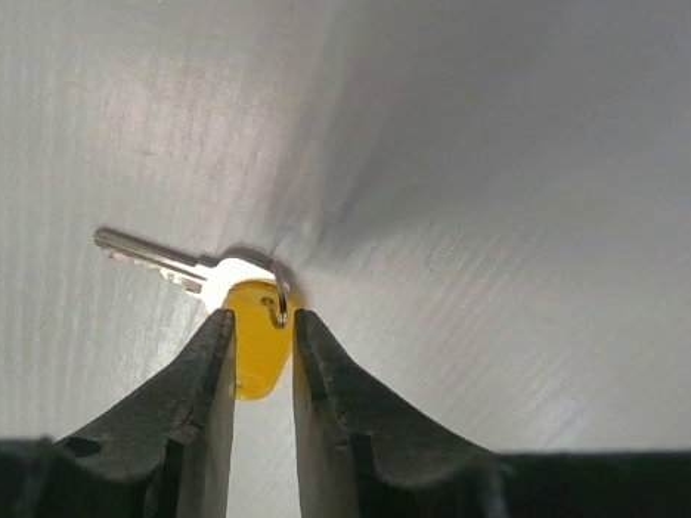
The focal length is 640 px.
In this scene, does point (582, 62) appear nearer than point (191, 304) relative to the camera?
Yes

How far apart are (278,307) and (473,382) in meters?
0.058

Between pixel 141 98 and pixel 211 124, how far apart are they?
17 mm

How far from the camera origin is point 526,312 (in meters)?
0.161

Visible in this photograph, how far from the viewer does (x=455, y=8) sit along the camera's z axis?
0.120 meters

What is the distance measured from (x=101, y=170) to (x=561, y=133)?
0.344ft

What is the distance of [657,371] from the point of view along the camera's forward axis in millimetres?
168

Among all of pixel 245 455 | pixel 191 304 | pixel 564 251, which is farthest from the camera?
pixel 245 455

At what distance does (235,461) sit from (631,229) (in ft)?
0.481

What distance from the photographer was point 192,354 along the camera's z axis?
0.108 meters

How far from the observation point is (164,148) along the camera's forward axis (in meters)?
0.144

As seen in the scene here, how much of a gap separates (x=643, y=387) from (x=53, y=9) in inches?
6.60

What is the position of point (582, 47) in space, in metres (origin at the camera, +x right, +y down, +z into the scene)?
(0.043, -0.039, 0.122)

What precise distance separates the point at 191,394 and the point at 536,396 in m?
0.115

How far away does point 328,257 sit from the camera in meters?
0.158

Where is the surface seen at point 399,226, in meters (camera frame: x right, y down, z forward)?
(0.012, -0.008, 0.151)

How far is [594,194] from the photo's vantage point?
0.140 meters

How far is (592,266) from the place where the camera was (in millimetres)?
151

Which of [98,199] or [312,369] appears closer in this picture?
[312,369]

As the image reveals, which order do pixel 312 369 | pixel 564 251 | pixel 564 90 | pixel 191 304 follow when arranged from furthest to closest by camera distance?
pixel 191 304 > pixel 564 251 > pixel 564 90 > pixel 312 369

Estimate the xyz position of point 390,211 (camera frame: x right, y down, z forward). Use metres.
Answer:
(0.010, -0.011, 0.148)

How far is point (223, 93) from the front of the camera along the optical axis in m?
0.135
